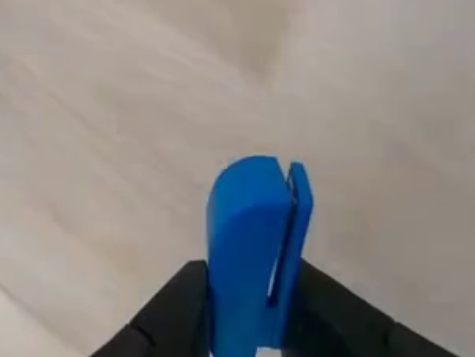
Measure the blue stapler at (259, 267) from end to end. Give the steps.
True span ~ 3.7 cm
Edges: (259, 157), (259, 348)
Apparent span = 348 - 157 = 191 px
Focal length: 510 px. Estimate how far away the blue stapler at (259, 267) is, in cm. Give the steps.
Depth = focal length * true span / apparent span = 510 * 3.7 / 191 = 9.9 cm
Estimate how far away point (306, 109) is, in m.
0.159
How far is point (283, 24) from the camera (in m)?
0.157
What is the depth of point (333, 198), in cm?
16.1
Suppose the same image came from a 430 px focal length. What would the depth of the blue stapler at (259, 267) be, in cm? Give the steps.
Depth = focal length * true span / apparent span = 430 * 3.7 / 191 = 8.3 cm
